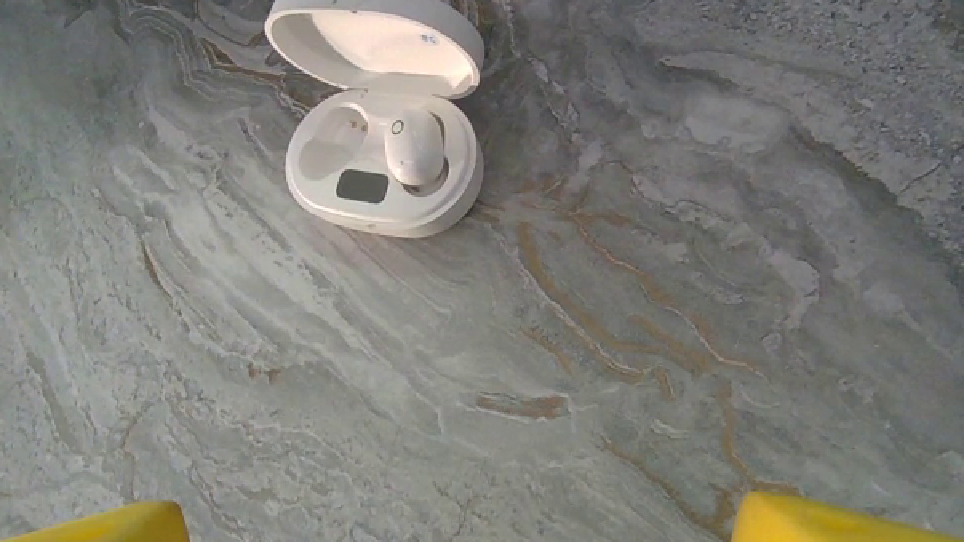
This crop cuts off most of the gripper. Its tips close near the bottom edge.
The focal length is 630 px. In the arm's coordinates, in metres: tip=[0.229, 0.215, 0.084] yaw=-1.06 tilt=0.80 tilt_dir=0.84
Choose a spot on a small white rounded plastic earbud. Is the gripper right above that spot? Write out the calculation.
Small white rounded plastic earbud: at (414, 146)
Where the gripper would land: (549, 509)
Offset right in the picture ≈ -0.023 m
Offset up in the picture ≈ 0.091 m
Picture right, in the arm's axes = (cos(yaw), sin(yaw)) = (cos(-1.06), sin(-1.06)) = (0.489, -0.872)
Picture up, in the arm's axes = (-sin(yaw), cos(yaw)) = (0.872, 0.489)
Move = offset right * picture right + offset up * picture up = -0.023 * (0.489, -0.872) + 0.091 * (0.872, 0.489) = (0.068, 0.065) m
Goal = tip + move = (0.229, 0.215) + (0.068, 0.065) = (0.297, 0.280) m
Length of the move = sqrt(0.068^2 + 0.065^2) = 0.094 m
Lined up (within 0.02 m)? 0.094 >= 0.02, so no
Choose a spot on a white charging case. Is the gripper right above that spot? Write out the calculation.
White charging case: at (390, 43)
Where the gripper would land: (549, 509)
Offset right in the picture ≈ -0.027 m
Offset up in the picture ≈ 0.116 m
Picture right, in the arm's axes = (cos(yaw), sin(yaw)) = (cos(-1.06), sin(-1.06)) = (0.489, -0.872)
Picture up, in the arm's axes = (-sin(yaw), cos(yaw)) = (0.872, 0.489)
Move = offset right * picture right + offset up * picture up = -0.027 * (0.489, -0.872) + 0.116 * (0.872, 0.489) = (0.088, 0.080) m
Goal = tip + move = (0.229, 0.215) + (0.088, 0.080) = (0.317, 0.295) m
Length of the move = sqrt(0.088^2 + 0.080^2) = 0.119 m
Lined up (within 0.02 m)? 0.119 >= 0.02, so no
